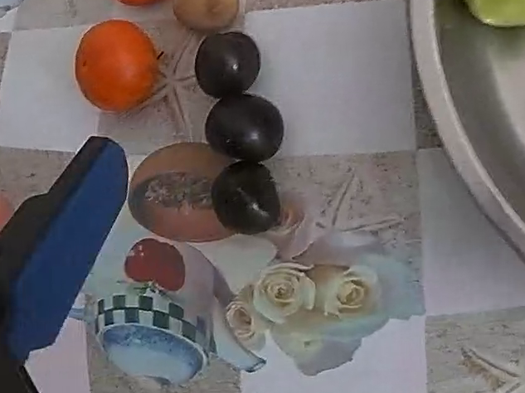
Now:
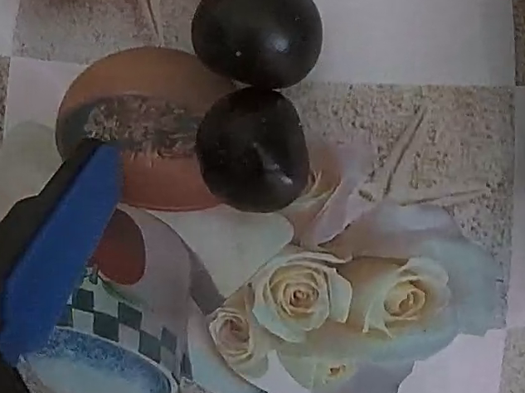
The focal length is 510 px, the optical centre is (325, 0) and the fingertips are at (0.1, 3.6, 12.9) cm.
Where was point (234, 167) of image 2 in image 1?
[228, 203]
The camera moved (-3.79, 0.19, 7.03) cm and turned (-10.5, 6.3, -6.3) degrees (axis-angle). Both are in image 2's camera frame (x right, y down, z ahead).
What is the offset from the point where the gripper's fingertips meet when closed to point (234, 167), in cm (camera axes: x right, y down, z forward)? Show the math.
Same point in image 1: (228, 203)
Lens distortion: too large to triangulate
Depth by eye ≈ 9.6 cm
Right of the camera ≈ -1.8 cm
Down from the camera ≈ 3.3 cm
Offset = (right, down, depth) - fingertips = (-1.8, 3.3, 9.6) - (0.1, 3.6, 12.9) = (-1.9, -0.3, -3.3) cm
Between the fingers? maybe
